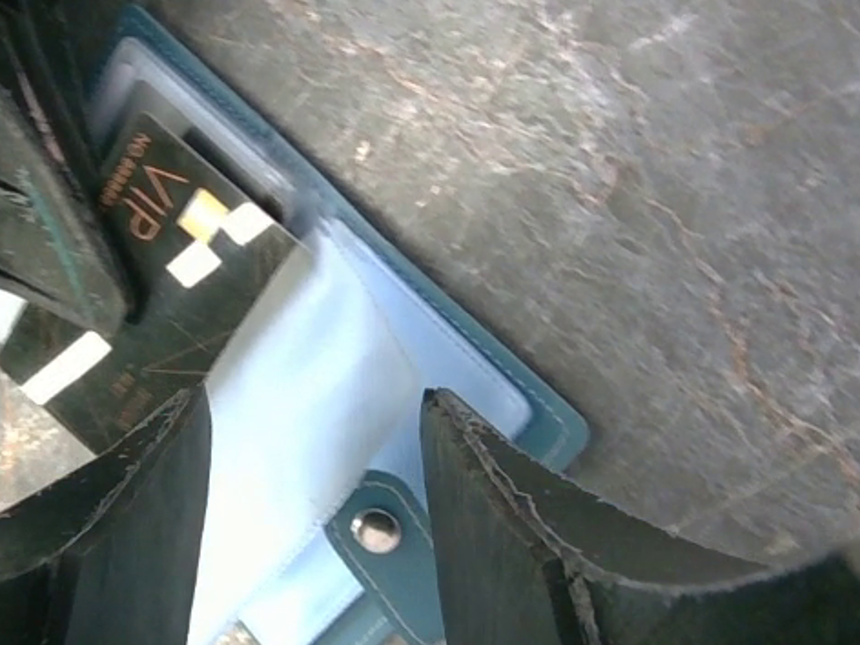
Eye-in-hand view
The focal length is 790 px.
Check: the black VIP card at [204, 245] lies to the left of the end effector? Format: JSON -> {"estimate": true}
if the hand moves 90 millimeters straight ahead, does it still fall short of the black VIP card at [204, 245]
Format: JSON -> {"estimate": false}
